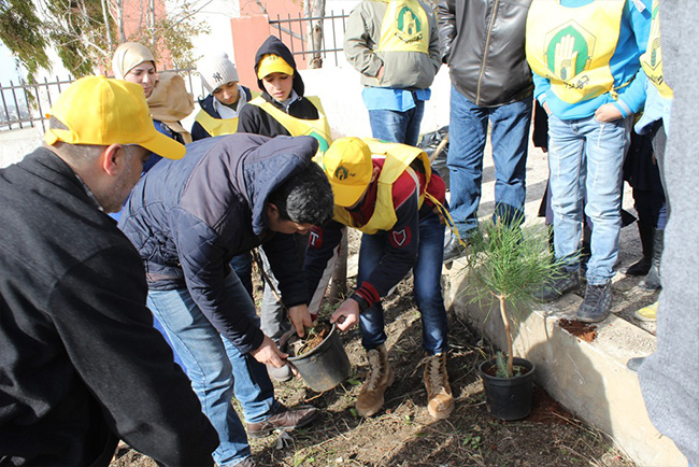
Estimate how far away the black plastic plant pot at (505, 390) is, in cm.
265.0
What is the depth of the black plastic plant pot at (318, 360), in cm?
260.4
